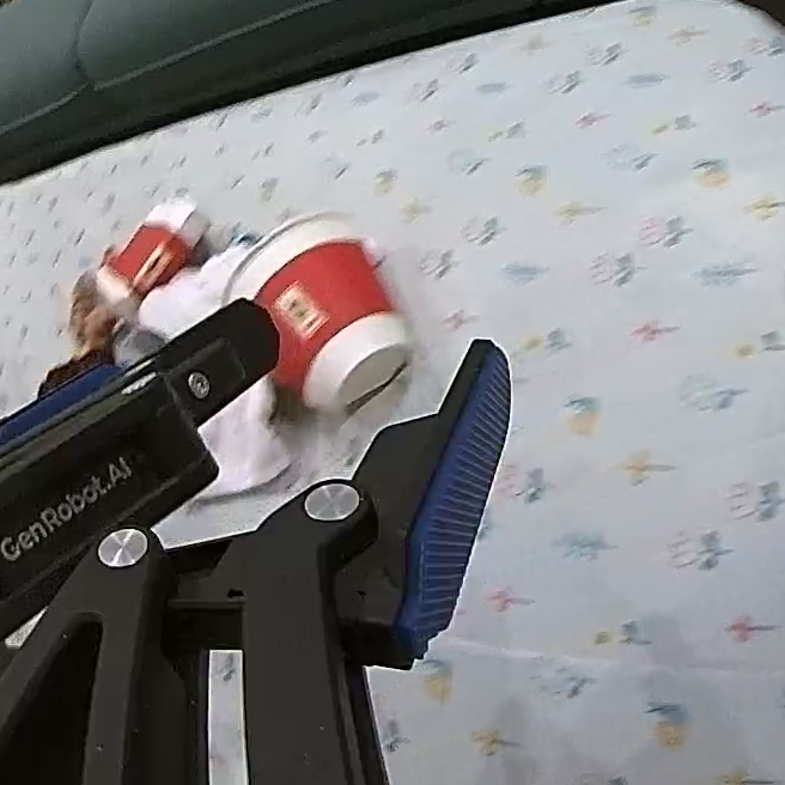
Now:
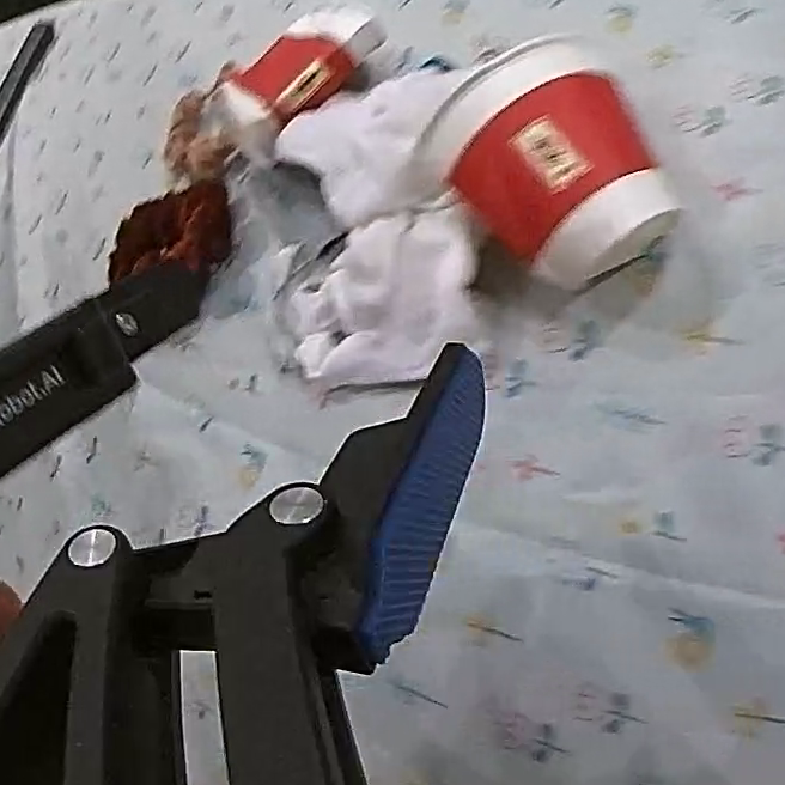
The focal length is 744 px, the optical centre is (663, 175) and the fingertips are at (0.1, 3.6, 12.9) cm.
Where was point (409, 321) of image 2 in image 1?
[235, 445]
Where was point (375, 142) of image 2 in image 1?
[199, 310]
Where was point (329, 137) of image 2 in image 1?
[170, 308]
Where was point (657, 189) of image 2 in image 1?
[379, 331]
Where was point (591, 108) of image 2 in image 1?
[336, 269]
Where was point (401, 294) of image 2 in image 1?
[225, 427]
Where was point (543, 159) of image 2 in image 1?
[295, 316]
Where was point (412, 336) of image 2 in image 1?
[239, 456]
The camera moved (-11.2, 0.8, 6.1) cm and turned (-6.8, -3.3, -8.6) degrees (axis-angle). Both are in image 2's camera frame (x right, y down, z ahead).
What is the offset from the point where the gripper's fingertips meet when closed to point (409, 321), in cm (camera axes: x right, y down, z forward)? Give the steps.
Match in image 1: (235, 445)
Lens distortion: too large to triangulate
Depth ~ 27.0 cm
Right of the camera ~ -9.7 cm
Down from the camera ~ 5.6 cm
From the fingertips = (right, down, depth) - fingertips = (-9.7, 5.6, 27.0) - (0.1, 3.6, 12.9) = (-9.8, 2.0, 14.1) cm
Between the fingers? no
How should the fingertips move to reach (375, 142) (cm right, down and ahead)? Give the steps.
Match in image 1: (199, 310)
Lens distortion: too large to triangulate
Depth ~ 29.5 cm
Right of the camera ~ -12.1 cm
Down from the camera ~ -1.4 cm
From the fingertips = (right, down, depth) - fingertips = (-12.1, -1.4, 29.5) - (0.1, 3.6, 12.9) = (-12.2, -5.0, 16.6) cm
Between the fingers? no
